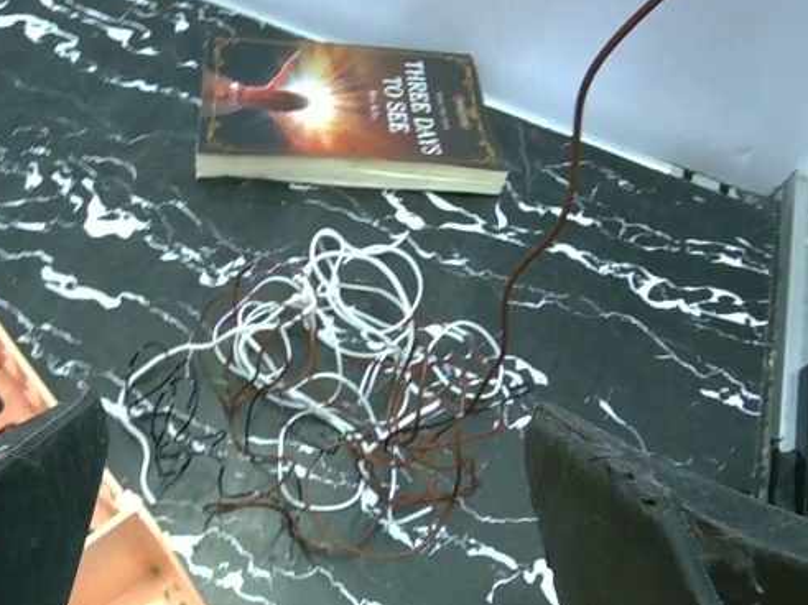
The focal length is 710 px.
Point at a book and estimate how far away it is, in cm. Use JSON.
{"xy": [336, 114], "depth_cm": 50.5}
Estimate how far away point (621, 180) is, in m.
0.523
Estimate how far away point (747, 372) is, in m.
0.443
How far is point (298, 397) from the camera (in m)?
0.393
